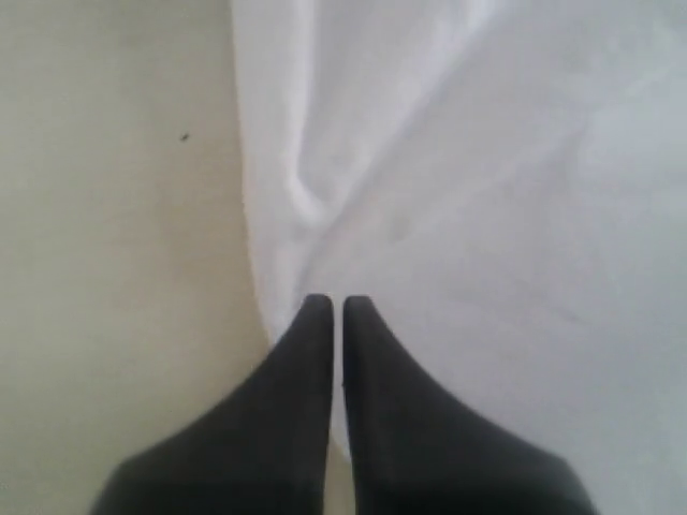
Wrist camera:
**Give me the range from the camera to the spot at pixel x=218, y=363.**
The camera is 14.4cm from the spot at pixel x=218, y=363.

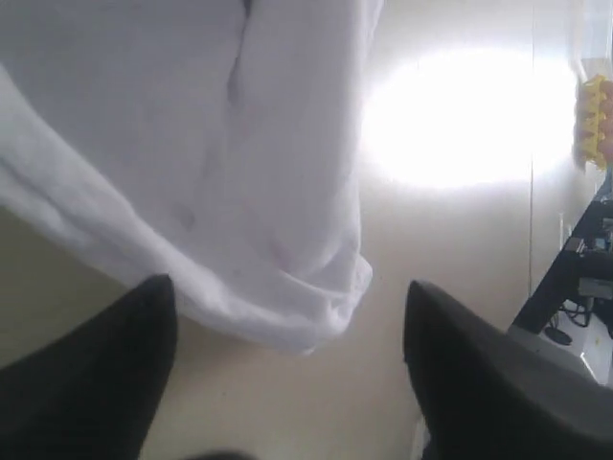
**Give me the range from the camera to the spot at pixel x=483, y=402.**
The camera is 7.8cm from the spot at pixel x=483, y=402.

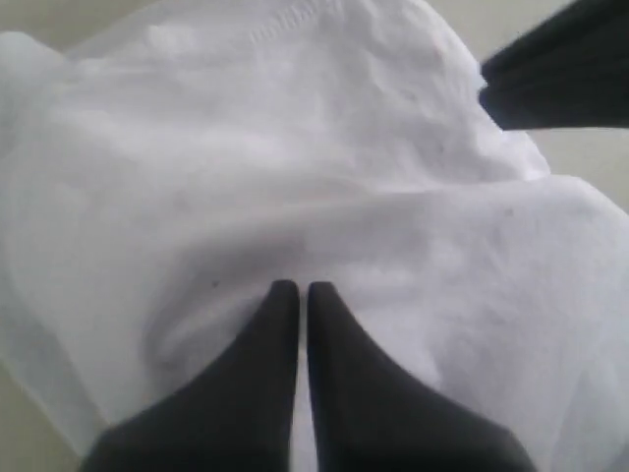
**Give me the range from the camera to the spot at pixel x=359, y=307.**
The camera is 15.9cm from the spot at pixel x=359, y=307.

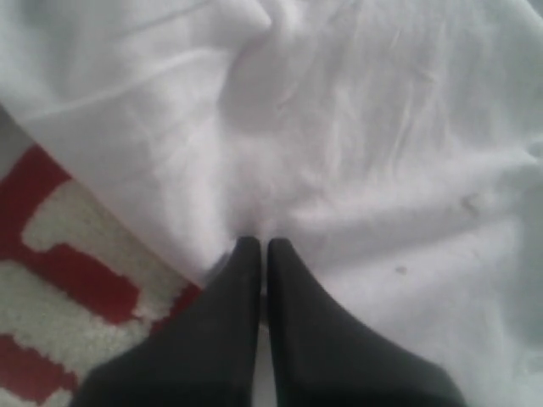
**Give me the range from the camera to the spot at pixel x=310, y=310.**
The camera is 7.8cm from the spot at pixel x=310, y=310.

